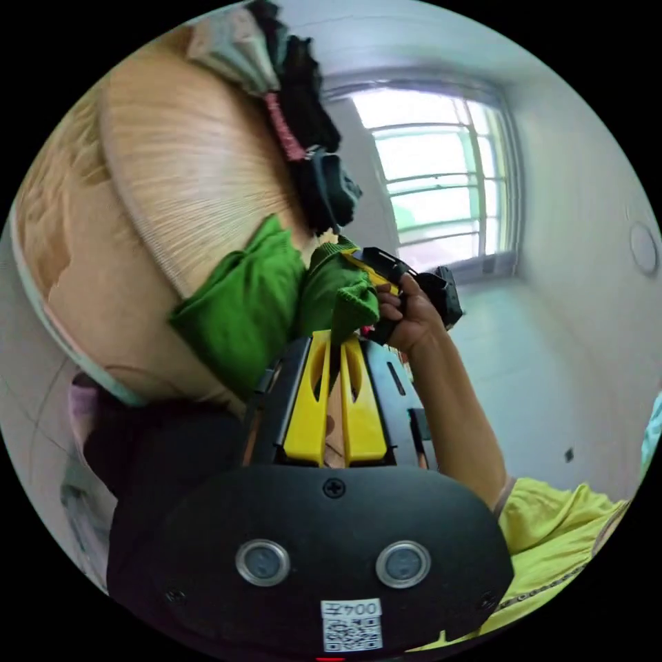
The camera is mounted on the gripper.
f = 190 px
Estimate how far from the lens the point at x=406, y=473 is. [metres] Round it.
0.05
